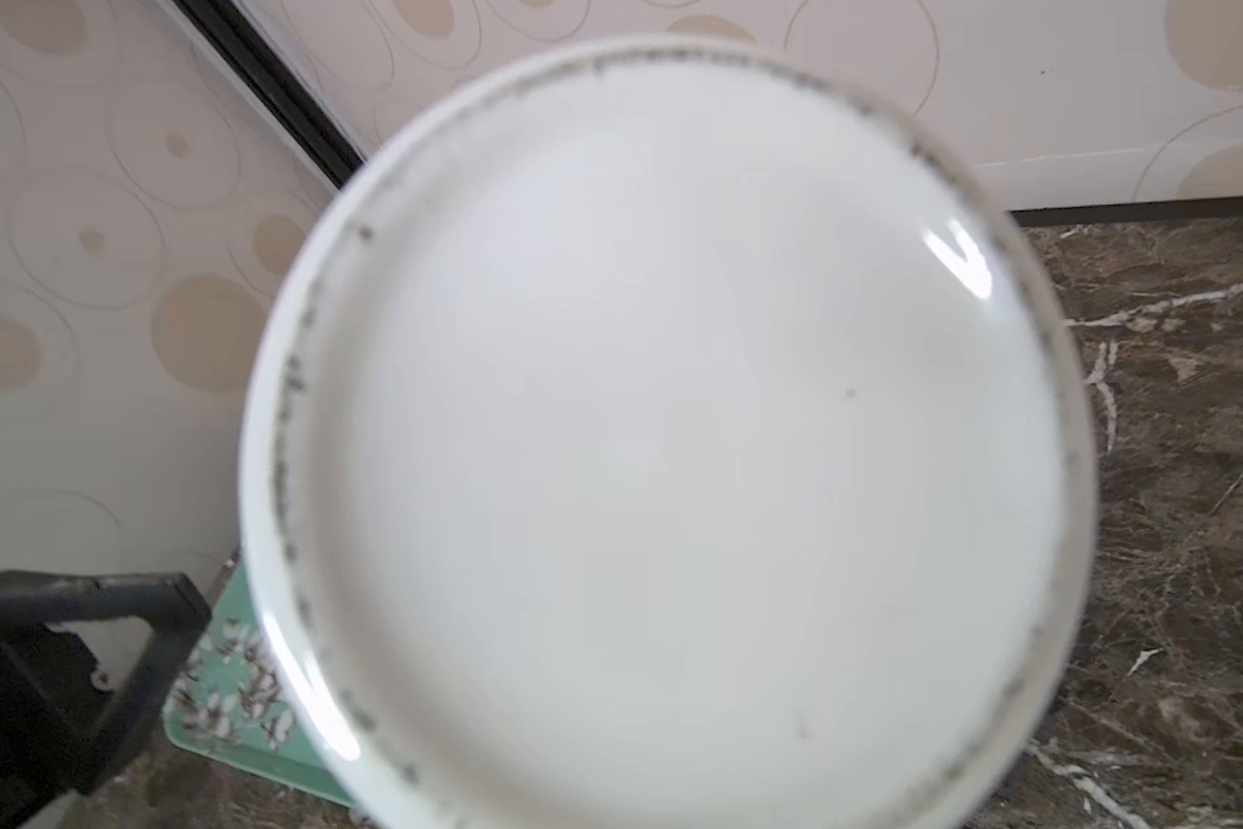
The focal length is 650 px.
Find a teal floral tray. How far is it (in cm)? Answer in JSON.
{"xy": [228, 716], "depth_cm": 50.1}
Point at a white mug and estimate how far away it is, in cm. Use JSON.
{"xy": [669, 453], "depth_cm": 6.0}
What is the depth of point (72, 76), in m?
0.525
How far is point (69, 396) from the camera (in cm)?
54.8
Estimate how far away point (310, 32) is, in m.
0.593
